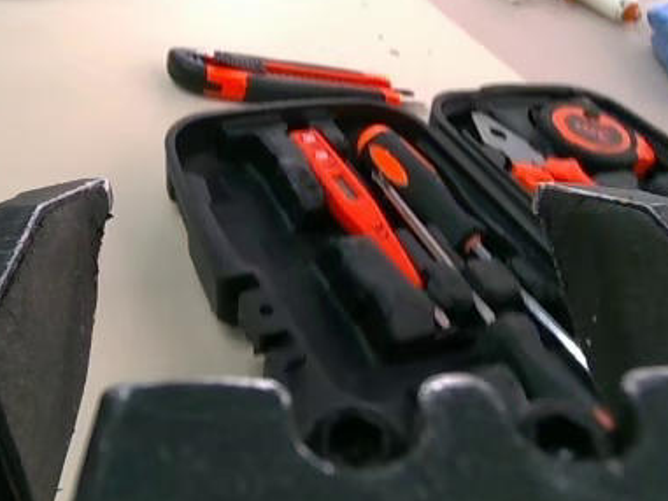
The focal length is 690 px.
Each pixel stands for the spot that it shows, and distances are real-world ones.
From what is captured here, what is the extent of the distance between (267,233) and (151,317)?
0.212ft

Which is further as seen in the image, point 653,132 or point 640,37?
point 640,37

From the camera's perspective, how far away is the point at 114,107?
1.182 ft

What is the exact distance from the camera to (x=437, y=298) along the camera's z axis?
0.893 ft

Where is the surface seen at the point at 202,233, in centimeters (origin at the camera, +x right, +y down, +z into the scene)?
(-5.1, -0.7, 26.4)

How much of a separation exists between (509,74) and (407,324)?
0.324 meters

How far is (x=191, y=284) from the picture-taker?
27.7 centimetres

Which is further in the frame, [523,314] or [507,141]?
[507,141]

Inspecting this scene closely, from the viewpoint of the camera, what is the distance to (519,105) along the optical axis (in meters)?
0.414

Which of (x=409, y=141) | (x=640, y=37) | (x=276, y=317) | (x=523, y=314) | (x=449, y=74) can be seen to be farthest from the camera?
(x=640, y=37)

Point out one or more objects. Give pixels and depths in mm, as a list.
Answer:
- case (253, 223): 301 mm

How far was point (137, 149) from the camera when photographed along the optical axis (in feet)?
1.102

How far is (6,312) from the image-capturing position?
0.062 metres

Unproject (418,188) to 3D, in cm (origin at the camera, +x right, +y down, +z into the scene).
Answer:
(3.9, -3.0, 32.6)

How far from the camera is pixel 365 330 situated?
26.4cm

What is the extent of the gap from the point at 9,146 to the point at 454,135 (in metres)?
0.220

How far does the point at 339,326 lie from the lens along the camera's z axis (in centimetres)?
26.6

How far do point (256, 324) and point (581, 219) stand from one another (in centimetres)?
15.9
